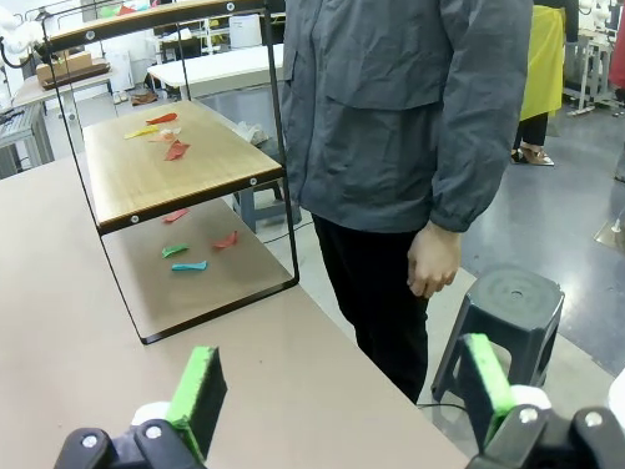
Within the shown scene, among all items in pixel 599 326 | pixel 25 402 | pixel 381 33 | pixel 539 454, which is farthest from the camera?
pixel 599 326

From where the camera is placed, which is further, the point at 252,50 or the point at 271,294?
the point at 252,50

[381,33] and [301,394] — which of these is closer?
[301,394]

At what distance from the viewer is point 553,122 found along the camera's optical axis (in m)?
3.397

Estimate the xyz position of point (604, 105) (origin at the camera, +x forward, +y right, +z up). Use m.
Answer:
(3.848, 3.036, 1.330)

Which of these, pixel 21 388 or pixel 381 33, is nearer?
pixel 21 388

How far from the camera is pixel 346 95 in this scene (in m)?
0.606

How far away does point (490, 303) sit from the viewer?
113.3cm

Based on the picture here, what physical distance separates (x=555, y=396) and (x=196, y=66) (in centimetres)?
204.3

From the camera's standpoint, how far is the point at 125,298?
521mm

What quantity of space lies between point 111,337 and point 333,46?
48.6 centimetres

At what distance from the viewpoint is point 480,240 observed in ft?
6.706

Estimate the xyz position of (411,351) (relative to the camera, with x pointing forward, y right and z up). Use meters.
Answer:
(0.879, 0.199, -0.238)

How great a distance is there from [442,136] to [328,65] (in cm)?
19.5

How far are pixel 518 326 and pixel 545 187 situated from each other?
171.5cm

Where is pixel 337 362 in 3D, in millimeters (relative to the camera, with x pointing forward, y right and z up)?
(452, 25, -132)

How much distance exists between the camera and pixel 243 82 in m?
1.823

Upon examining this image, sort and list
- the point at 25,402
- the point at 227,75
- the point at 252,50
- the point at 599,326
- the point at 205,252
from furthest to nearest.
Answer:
the point at 252,50
the point at 227,75
the point at 599,326
the point at 205,252
the point at 25,402

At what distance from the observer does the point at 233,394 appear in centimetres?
42.3

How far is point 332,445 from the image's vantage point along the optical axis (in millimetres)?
368

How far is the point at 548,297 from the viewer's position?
1128mm

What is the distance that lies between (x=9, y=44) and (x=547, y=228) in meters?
2.925

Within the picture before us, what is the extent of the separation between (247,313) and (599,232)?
2.121m
